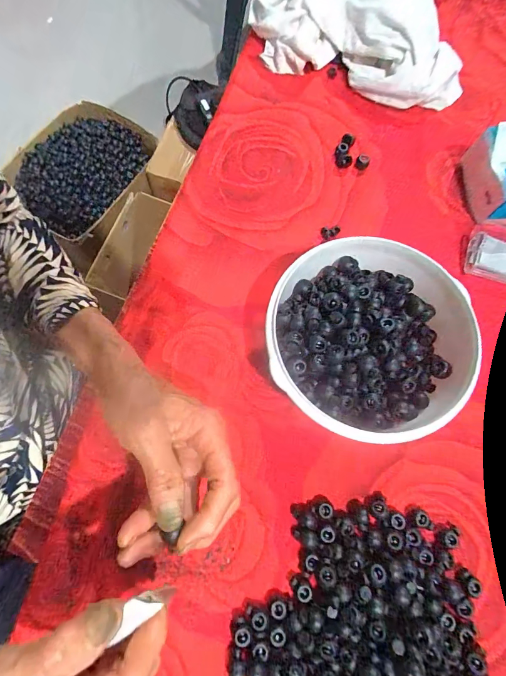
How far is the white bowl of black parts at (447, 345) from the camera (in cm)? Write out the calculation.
Endpoints: (265, 343), (482, 343)
Real size ~ 18.7 cm
Size in the image = 482 - 265 = 217 px
Focal length ~ 350 px
Depth = focal length * real size / size in the image = 350 * 18.7 / 217 = 30.2 cm
